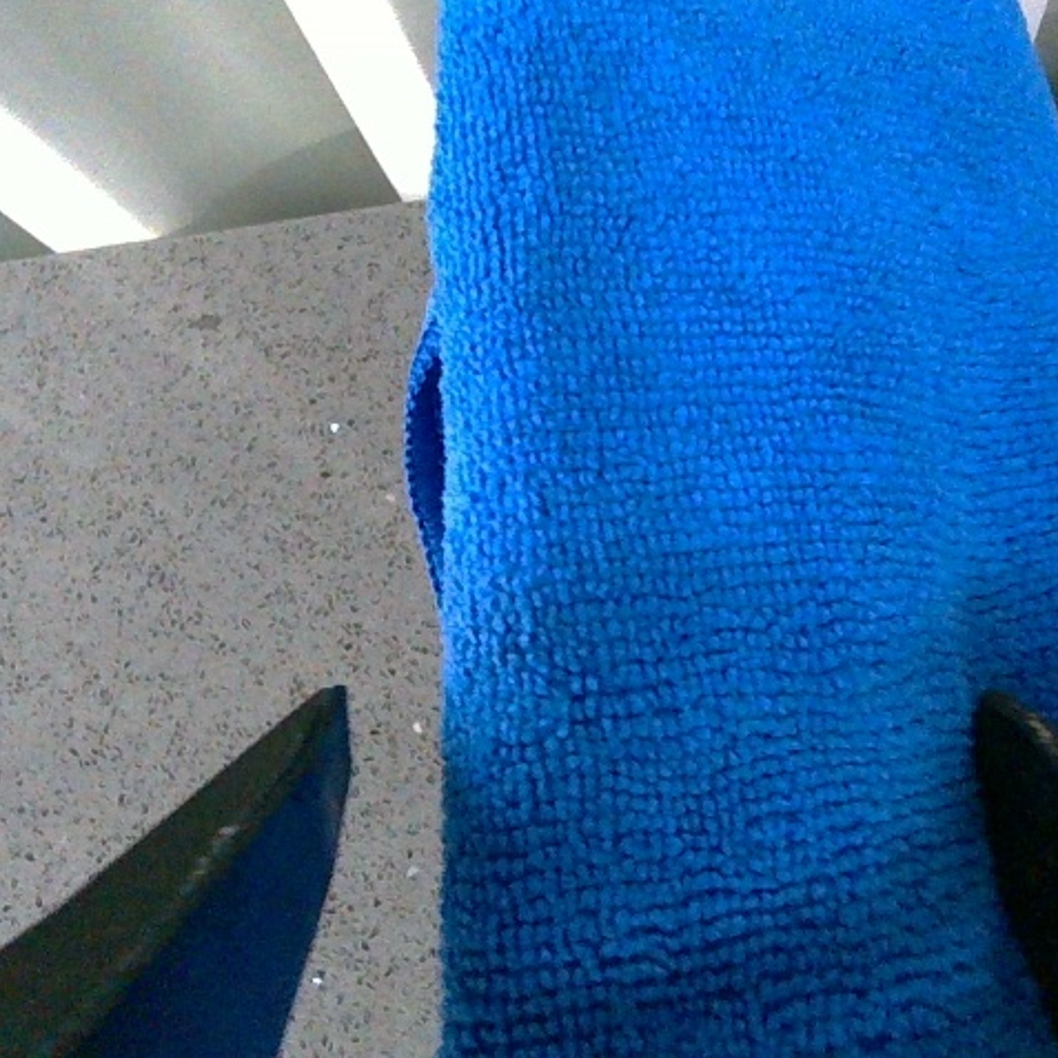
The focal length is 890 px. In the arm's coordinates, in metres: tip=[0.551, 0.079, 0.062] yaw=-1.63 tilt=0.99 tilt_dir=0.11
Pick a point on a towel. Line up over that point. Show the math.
Towel: at (792, 573)
Where the gripper would land: (644, 724)
Gap right in the image ≈ 0.017 m
Gap up in the image ≈ 0.012 m
Image right, in the arm's axes = (cos(yaw), sin(yaw)) = (cos(-1.63), sin(-1.63)) = (-0.059, -0.998)
Image up, in the arm's axes = (-sin(yaw), cos(yaw)) = (0.998, -0.059)
Move = gap right × image right + gap up × image up = 0.017 × (-0.059, -0.998) + 0.012 × (0.998, -0.059) = (0.011, -0.018) m
New position = tip + move = (0.551, 0.079) + (0.011, -0.018) = (0.562, 0.061) m
Length of the move = √(0.011² + (-0.018)²) = 0.021 m
Lined up before moving (within 0.02 m)? 0.021 ≥ 0.02, so no
